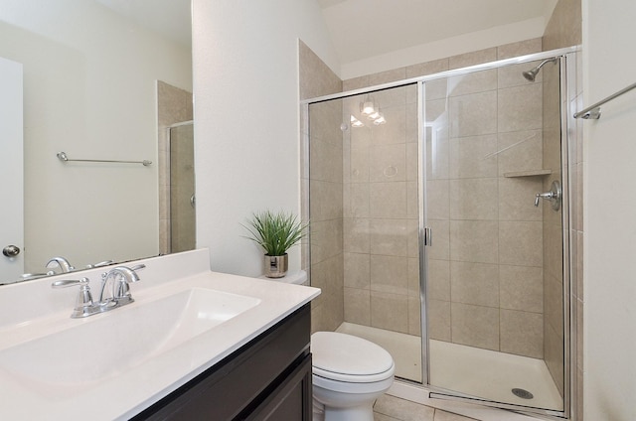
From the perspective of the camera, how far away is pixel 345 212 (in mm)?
2248

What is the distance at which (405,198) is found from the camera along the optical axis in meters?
1.95

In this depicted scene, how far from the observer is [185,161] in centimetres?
111

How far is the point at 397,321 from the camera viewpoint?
2023mm

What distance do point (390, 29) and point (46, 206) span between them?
7.74 feet

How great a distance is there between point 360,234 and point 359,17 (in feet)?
5.47

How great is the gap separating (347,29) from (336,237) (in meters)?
1.66

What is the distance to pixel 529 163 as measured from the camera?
1.75 meters

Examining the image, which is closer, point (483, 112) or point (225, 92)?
point (225, 92)

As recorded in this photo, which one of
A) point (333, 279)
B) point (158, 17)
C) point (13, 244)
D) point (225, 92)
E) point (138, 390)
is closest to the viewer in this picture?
point (138, 390)

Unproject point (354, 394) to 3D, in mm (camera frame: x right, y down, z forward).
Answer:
(148, 751, 1150)

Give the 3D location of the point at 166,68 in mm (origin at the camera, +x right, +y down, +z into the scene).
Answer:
(-568, -534, 1059)

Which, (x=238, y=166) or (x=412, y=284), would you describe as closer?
(x=238, y=166)

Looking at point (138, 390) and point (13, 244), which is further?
point (13, 244)

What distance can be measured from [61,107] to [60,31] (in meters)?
0.21

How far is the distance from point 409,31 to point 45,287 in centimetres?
255

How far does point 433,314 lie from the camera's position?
5.95 feet

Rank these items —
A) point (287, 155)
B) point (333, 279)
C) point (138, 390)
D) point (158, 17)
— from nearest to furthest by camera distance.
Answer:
point (138, 390) < point (158, 17) < point (287, 155) < point (333, 279)

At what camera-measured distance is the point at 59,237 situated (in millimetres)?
781

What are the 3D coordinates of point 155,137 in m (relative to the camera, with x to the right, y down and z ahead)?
(-0.59, -0.26, 1.02)

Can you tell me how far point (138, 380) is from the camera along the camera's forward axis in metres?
0.44

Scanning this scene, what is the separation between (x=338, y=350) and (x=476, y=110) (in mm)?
1709

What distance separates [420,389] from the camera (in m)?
1.61
